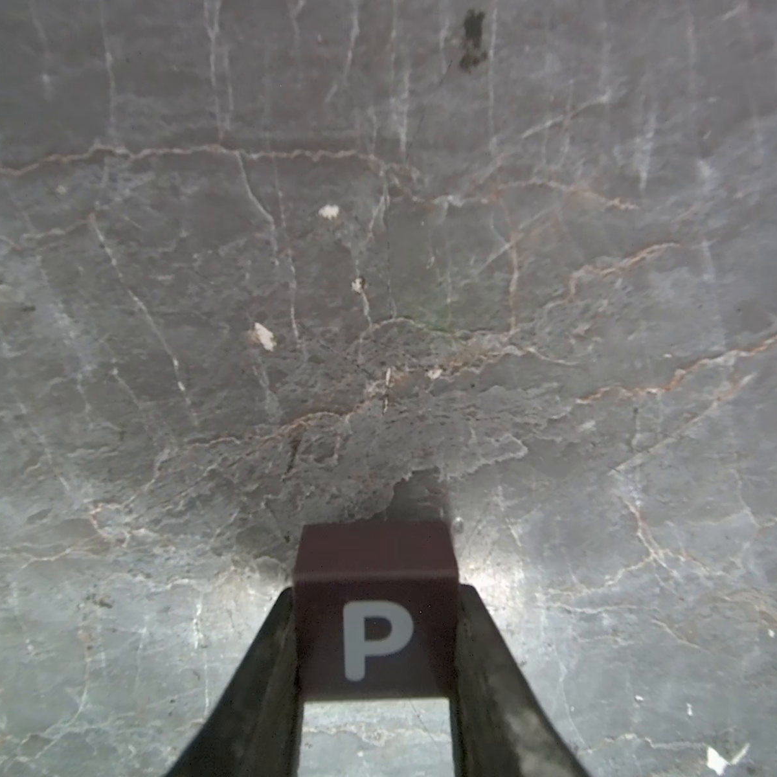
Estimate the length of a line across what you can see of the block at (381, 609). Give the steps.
Real span ≈ 3.0 cm
Endpoints: (295, 613), (457, 606)
Apparent span = sqrt((457 - 295)^2 + (613 - 606)^2) = 162 px
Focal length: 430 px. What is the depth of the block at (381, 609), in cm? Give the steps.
Distance = focal length * real span / apparent span = 430 * 3.0 / 162 = 8.0 cm
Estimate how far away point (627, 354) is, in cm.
9.2
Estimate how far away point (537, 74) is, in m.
0.079
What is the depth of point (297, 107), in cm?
7.9
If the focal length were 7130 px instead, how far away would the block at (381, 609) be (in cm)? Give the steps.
Distance = focal length * real span / apparent span = 7130 * 3.0 / 162 = 132.0 cm
